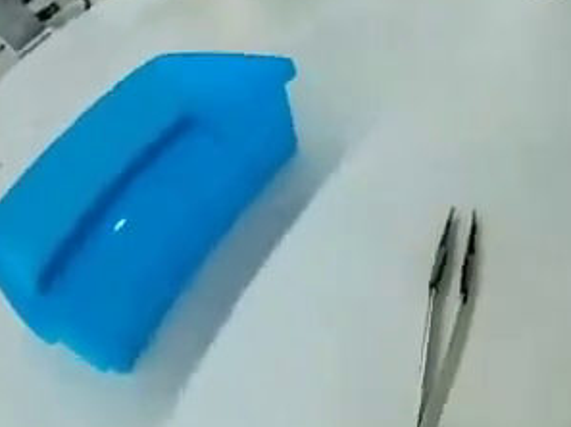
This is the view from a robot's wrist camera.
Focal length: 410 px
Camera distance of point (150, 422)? 148 millimeters
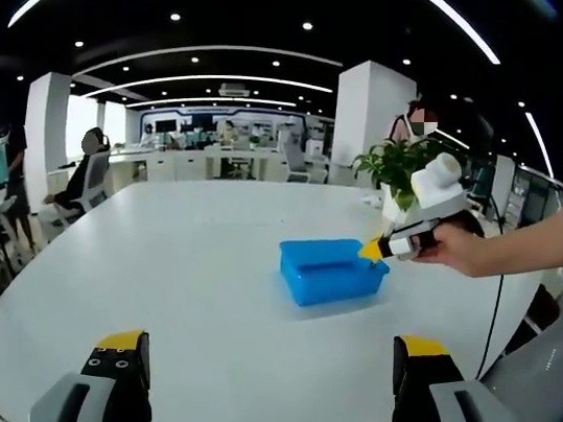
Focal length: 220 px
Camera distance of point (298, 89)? 5044 millimeters
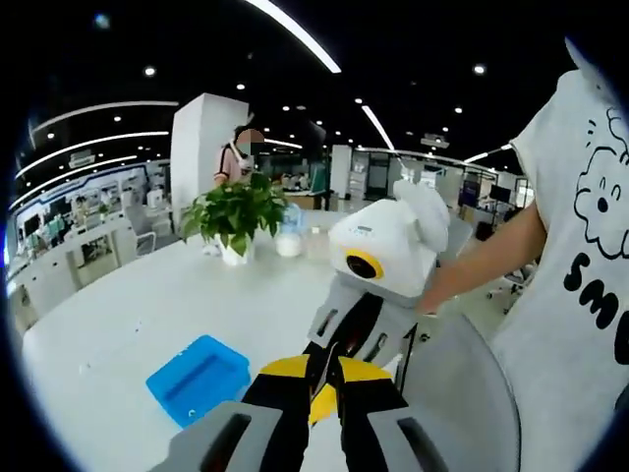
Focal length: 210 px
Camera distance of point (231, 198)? 597 millimeters
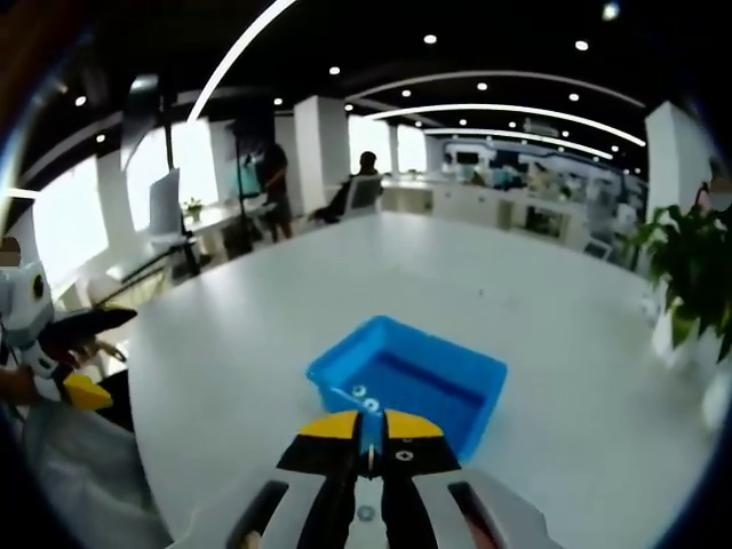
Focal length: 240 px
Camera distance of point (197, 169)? 2825 millimeters
